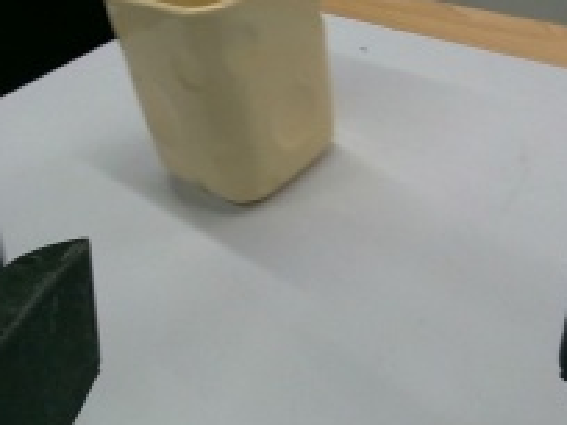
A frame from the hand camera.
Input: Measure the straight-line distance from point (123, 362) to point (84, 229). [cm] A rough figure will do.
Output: about 10cm
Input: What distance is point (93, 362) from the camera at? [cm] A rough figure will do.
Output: about 9cm
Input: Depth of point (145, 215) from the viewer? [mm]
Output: about 326mm
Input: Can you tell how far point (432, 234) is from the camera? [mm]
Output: about 284mm
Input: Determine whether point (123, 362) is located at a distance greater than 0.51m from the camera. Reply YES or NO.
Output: NO
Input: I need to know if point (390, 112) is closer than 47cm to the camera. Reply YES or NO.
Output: YES
